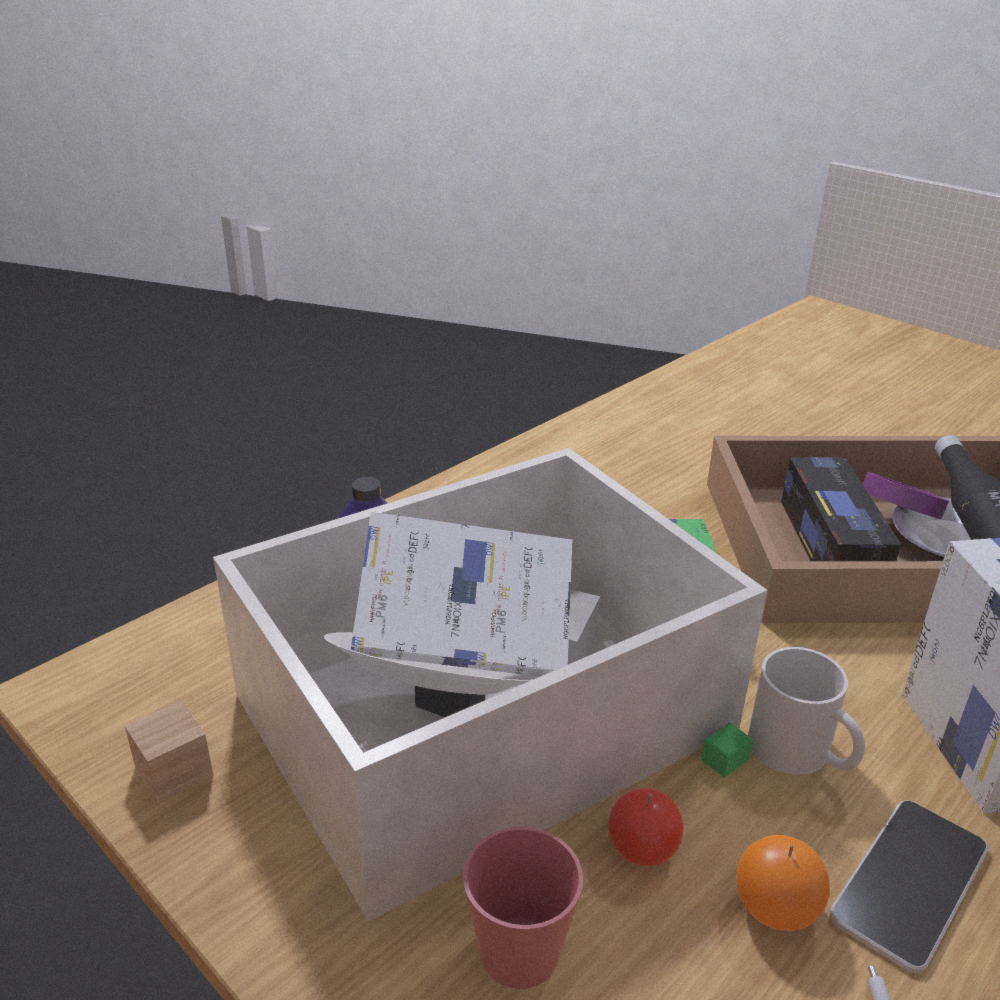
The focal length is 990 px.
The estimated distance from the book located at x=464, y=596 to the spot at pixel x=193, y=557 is 162 cm.
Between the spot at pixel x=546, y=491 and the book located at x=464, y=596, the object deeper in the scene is the spot at pixel x=546, y=491.
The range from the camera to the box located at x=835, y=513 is 117 cm.
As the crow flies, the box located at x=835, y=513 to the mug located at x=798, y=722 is 36 cm.
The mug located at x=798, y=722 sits 89 cm from the camera.
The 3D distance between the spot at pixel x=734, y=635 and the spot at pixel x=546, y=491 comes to 29 cm.
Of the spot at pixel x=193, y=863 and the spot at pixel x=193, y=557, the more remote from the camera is the spot at pixel x=193, y=557.
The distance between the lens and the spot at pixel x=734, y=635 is 88 cm.
